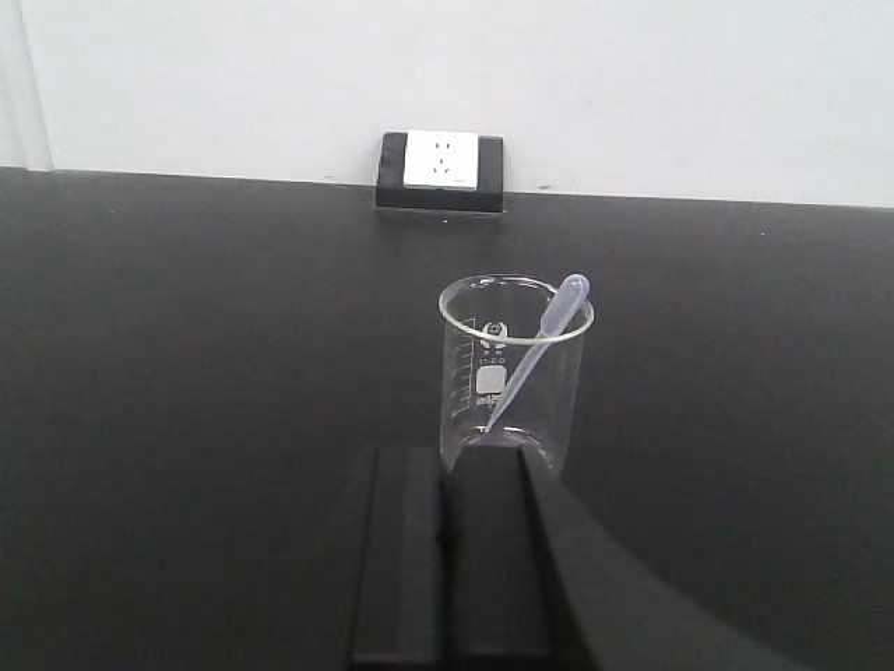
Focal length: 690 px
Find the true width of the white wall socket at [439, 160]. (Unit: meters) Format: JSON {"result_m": 0.084}
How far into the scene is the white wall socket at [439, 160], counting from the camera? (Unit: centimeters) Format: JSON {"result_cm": 80.1}
